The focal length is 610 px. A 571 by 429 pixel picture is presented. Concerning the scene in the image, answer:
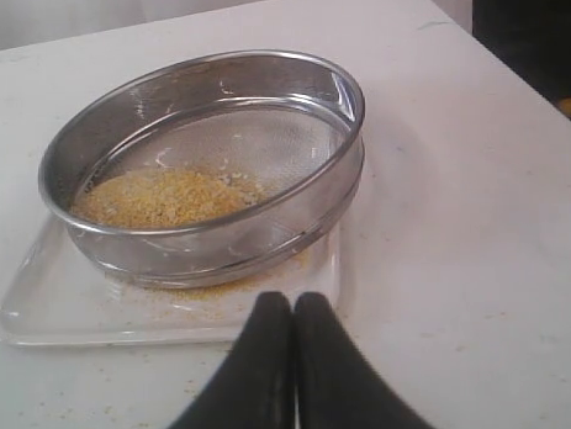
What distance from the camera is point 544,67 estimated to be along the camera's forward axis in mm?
1599

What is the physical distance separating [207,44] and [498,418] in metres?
0.453

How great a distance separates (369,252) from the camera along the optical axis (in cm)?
36.0

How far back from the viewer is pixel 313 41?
579mm

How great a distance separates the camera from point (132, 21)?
2.301 feet

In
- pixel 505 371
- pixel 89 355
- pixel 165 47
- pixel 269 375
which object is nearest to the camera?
pixel 269 375

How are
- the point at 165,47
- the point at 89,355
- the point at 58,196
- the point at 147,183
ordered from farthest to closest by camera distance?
1. the point at 165,47
2. the point at 147,183
3. the point at 58,196
4. the point at 89,355

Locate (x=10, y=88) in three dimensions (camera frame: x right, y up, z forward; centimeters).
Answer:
(-26.5, 12.2, 58.1)

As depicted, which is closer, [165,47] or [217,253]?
[217,253]

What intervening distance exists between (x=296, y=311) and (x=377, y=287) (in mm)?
236

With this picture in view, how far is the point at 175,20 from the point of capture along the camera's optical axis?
2.171 ft

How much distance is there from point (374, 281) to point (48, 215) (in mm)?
231

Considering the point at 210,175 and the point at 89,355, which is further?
the point at 210,175

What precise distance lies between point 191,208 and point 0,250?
0.433 ft

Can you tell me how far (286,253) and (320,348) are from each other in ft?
0.818

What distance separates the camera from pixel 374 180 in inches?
16.11

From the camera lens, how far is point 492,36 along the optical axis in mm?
1752

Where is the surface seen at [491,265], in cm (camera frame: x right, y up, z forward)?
(11.3, -2.8, 34.0)

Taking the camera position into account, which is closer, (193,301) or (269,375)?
(269,375)

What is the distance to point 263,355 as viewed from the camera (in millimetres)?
92

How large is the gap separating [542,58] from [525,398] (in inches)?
61.18

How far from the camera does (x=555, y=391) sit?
0.918ft

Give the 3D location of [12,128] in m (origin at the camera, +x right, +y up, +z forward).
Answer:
(-0.235, 0.074, 0.522)
